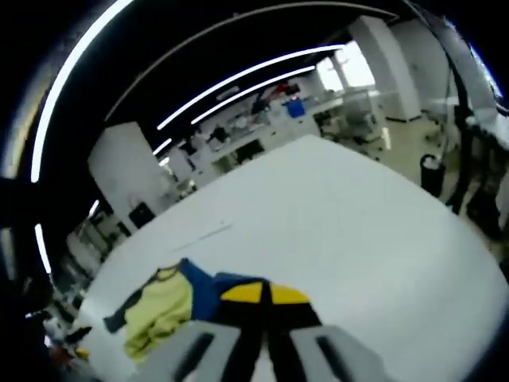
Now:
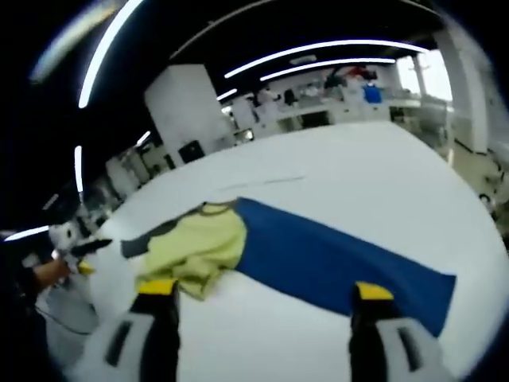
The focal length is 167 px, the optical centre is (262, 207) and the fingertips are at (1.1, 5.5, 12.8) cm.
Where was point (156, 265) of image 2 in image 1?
[135, 332]
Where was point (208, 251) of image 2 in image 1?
[169, 311]
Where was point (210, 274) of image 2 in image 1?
[174, 328]
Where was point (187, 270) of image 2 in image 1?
[156, 330]
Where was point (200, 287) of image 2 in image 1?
[170, 338]
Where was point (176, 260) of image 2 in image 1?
[148, 324]
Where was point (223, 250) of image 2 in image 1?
[178, 307]
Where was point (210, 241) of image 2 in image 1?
[168, 302]
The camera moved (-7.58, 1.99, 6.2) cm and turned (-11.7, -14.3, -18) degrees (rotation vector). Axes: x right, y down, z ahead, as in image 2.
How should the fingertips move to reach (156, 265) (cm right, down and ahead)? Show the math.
In image 1: (135, 332)
Lens distortion: too large to triangulate
Estimated depth ≈ 24.0 cm
Right of the camera ≈ -18.8 cm
Down from the camera ≈ 10.3 cm
Offset = (right, down, depth) - fingertips = (-18.8, 10.3, 24.0) - (1.1, 5.5, 12.8) = (-19.9, 4.8, 11.2) cm
Between the fingers? no
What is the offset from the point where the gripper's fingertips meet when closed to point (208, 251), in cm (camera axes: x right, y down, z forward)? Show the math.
In image 1: (169, 311)
Lens distortion: too large to triangulate
Estimated depth ≈ 26.4 cm
Right of the camera ≈ -9.0 cm
Down from the camera ≈ 7.5 cm
Offset = (right, down, depth) - fingertips = (-9.0, 7.5, 26.4) - (1.1, 5.5, 12.8) = (-10.1, 2.0, 13.6) cm
Between the fingers? no
